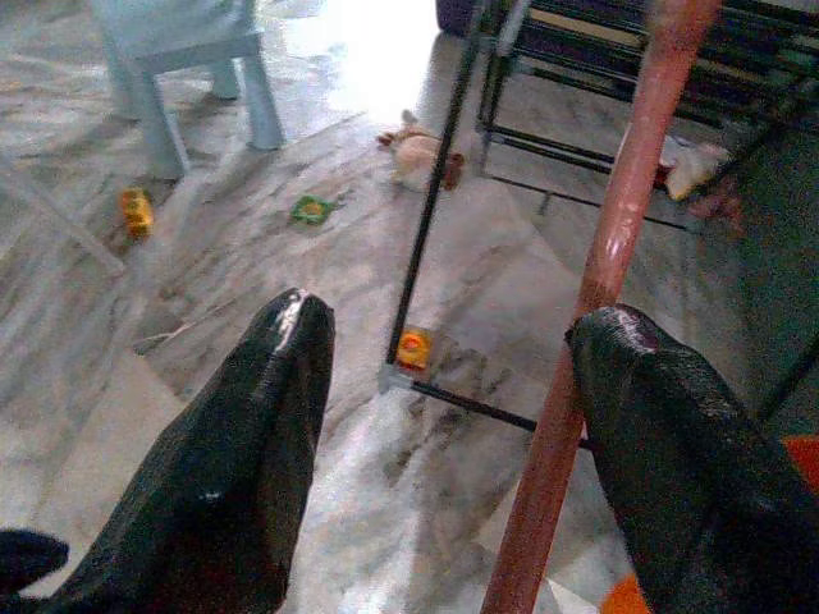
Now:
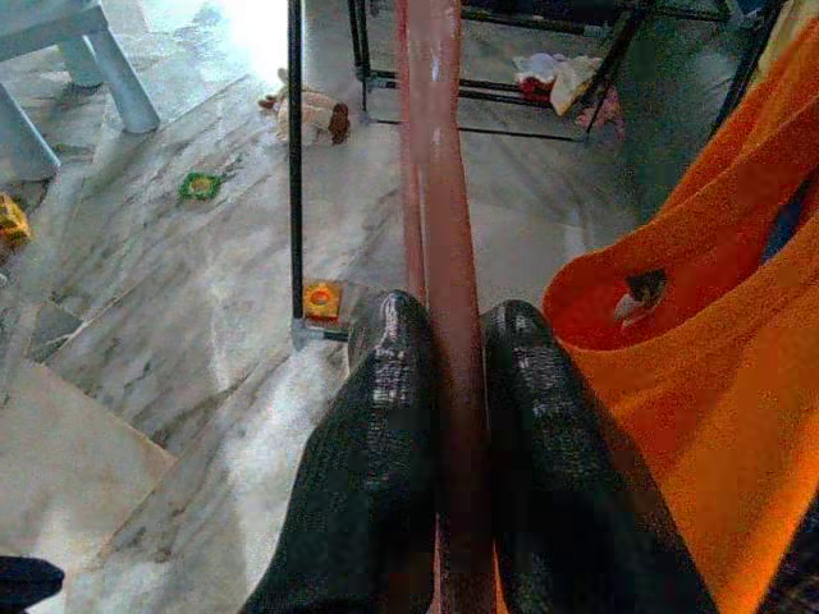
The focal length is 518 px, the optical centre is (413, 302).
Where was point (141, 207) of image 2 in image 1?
[254, 221]
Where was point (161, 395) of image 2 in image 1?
hidden
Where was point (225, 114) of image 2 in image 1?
[344, 144]
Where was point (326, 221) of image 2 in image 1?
[425, 267]
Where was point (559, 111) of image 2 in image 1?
[673, 196]
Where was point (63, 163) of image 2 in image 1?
[191, 166]
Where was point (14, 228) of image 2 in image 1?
[141, 222]
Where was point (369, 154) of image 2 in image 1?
[476, 207]
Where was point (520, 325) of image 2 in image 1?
on the gripper
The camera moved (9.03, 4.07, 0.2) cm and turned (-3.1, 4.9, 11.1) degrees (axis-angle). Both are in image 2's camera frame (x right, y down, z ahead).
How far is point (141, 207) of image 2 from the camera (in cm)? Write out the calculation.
Match in image 1: (254, 221)
Lens distortion: small
With the camera's turn undone = (254, 221) rotated by (3.1, -4.9, -11.1) degrees = (187, 227)
Parallax in x = 187 − 141 = 46 px
Pixels from centre = 187 − 413 = -226 px
Depth = (focal length × move right − pixels from centre × move ahead) / parallax = (518 × 9.03 − (-226) × 0.2) / 46 = (4677.54 − (-45.2)) / 46 = 4722.74 / 46 = 102.7 cm
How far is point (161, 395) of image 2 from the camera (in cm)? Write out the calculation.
Match in image 1: hidden, so can't triangulate
Estimated depth ≈ 80.2 cm
